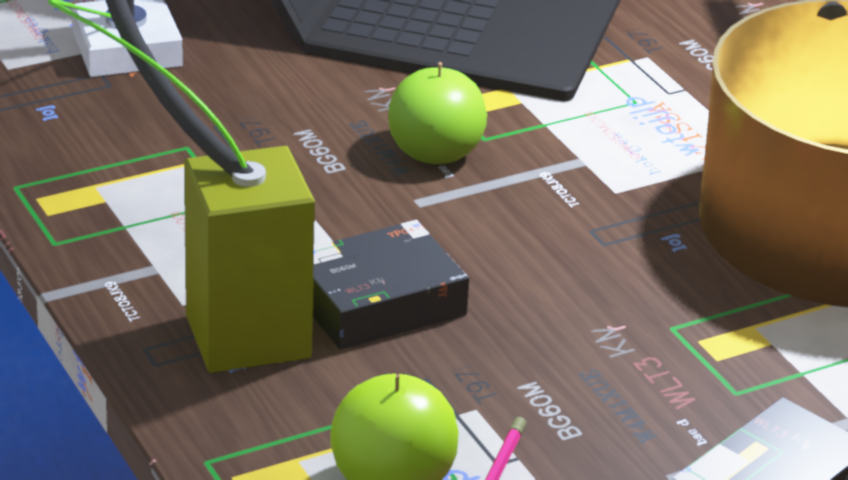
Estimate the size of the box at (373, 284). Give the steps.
Actual span ~ 9.2 cm
Edges: (313, 301), (455, 263)
Span in the image = sqrt((455 - 313)**2 + (301 - 263)**2) = 147 px
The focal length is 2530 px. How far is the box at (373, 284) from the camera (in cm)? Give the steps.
Distance = focal length * actual span / span in the image = 2530 * 9.2 / 147 = 158.3 cm
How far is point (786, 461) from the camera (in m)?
1.327
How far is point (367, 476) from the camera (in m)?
1.397
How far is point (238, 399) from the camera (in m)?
1.499
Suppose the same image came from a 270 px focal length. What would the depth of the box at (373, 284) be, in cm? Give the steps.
Distance = focal length * actual span / span in the image = 270 * 9.2 / 147 = 16.9 cm
